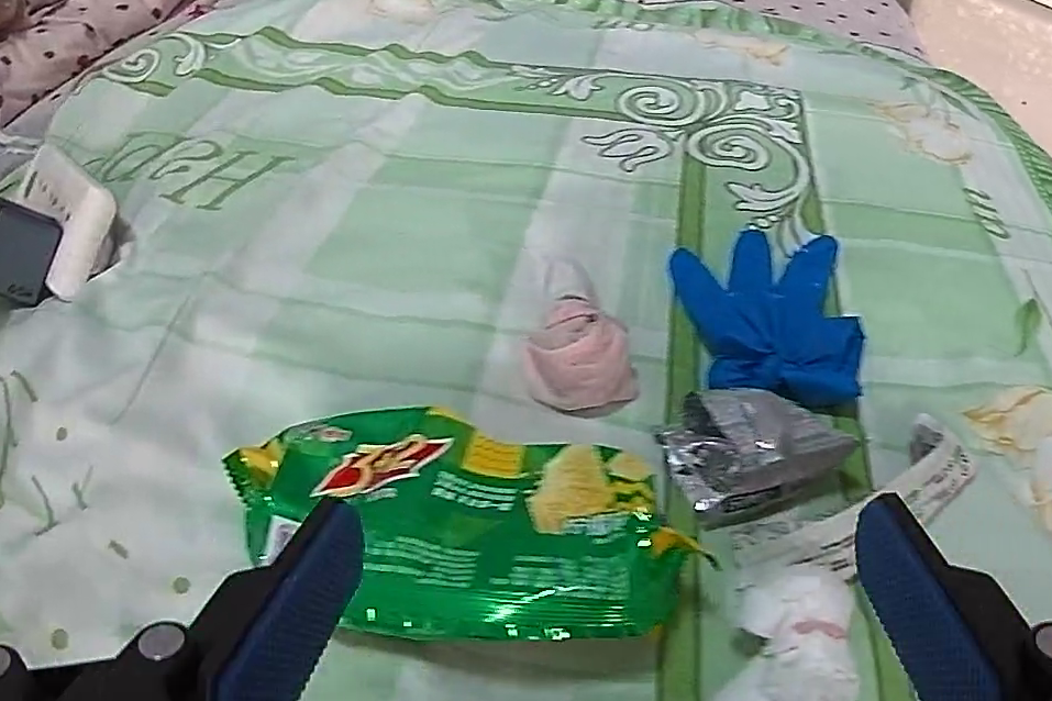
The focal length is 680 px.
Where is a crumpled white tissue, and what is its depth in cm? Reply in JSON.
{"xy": [786, 664], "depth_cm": 20.3}
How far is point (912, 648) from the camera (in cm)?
8.4
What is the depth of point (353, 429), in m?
0.245
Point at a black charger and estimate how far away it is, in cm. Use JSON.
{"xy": [44, 241], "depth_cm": 32.9}
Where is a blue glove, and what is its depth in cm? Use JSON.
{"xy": [775, 312], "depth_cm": 34.7}
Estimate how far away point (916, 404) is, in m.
0.333
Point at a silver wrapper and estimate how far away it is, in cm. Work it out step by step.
Pixel: (748, 455)
Edges: (680, 487), (802, 409)
Span in the image = √((802 - 680)² + (487 - 409)²) = 145 px
True span ≈ 6.4 cm
Depth = focal length · true span / span in the image = 680 · 6.4 / 145 = 30.0 cm
